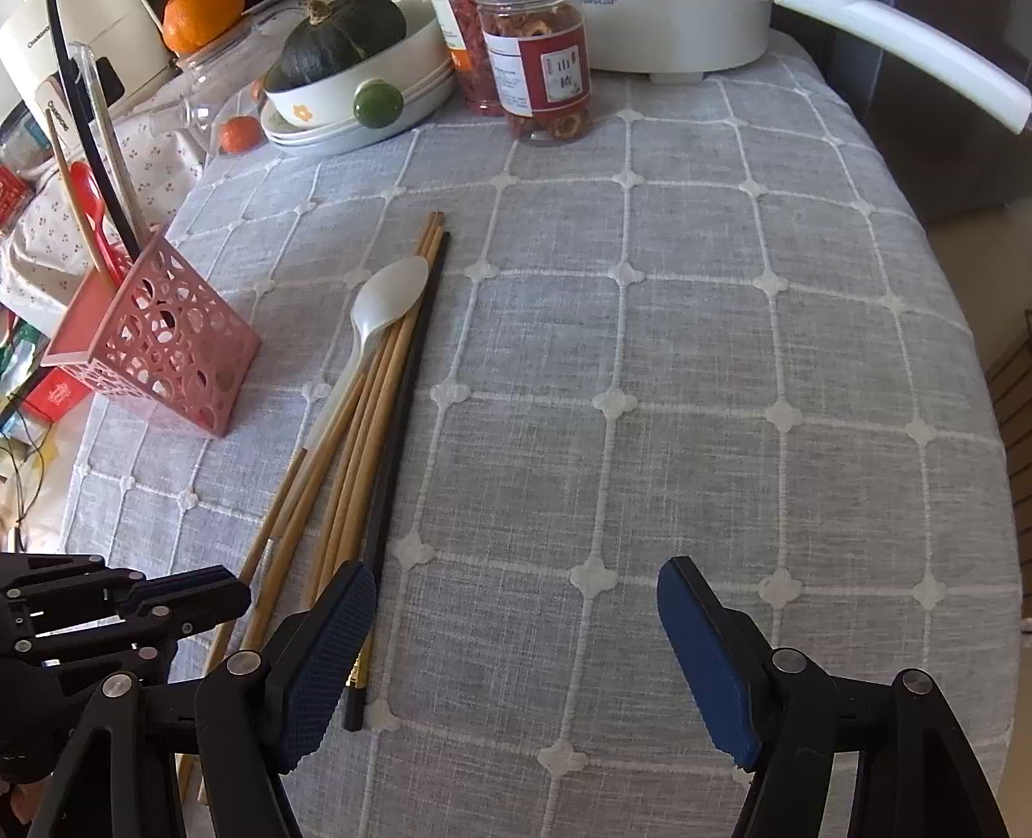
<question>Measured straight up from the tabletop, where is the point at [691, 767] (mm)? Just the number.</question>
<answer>0</answer>
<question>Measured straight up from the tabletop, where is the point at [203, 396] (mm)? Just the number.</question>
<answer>22</answer>
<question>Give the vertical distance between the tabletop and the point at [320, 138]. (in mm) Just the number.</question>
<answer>33</answer>
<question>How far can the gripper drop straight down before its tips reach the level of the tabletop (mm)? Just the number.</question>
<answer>42</answer>
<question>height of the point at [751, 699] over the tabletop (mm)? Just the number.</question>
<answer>94</answer>
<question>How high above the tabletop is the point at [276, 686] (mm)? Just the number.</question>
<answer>108</answer>
